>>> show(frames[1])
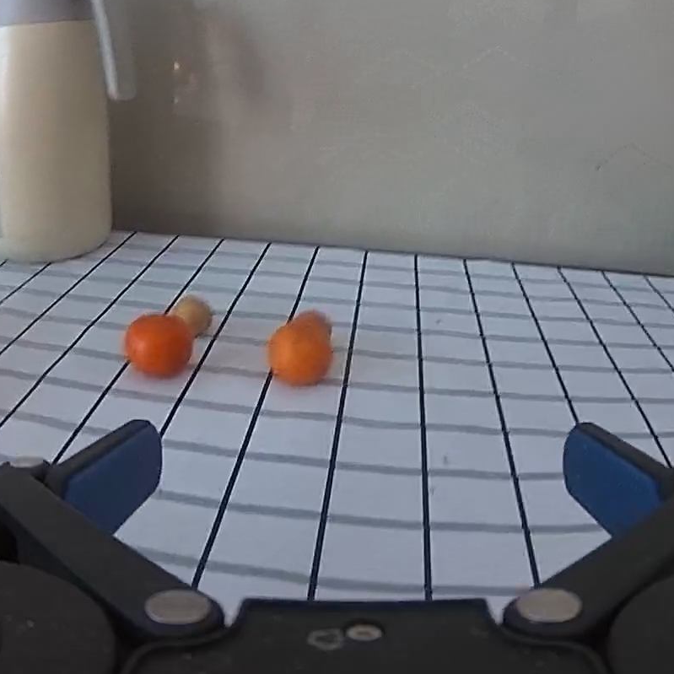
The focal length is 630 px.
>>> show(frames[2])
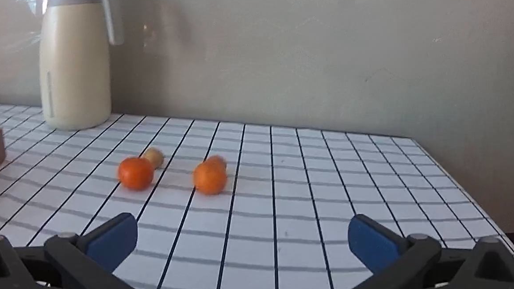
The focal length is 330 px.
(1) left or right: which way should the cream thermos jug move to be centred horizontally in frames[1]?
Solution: right
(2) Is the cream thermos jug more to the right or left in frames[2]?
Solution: left
